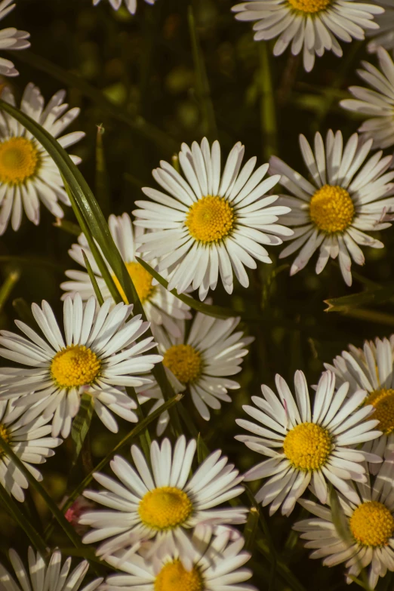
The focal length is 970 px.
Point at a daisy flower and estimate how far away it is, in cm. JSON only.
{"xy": [161, 497], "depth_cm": 13.0}
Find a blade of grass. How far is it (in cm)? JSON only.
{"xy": [100, 100], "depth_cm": 18.0}
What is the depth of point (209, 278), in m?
0.15
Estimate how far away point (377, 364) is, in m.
0.15
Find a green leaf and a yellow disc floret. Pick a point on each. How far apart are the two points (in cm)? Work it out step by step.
Green leaf: at (113, 451), depth ≈ 14.0 cm
Yellow disc floret: at (164, 508), depth ≈ 12.9 cm
Offset across the image ≈ 1.0 cm
Depth offset = 14.0 - 12.9 = 1.1 cm
Distance = √(offset across the image² + depth offset²) = √(1.0² + 1.1²) = 1.5 cm
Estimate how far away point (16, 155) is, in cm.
17.1
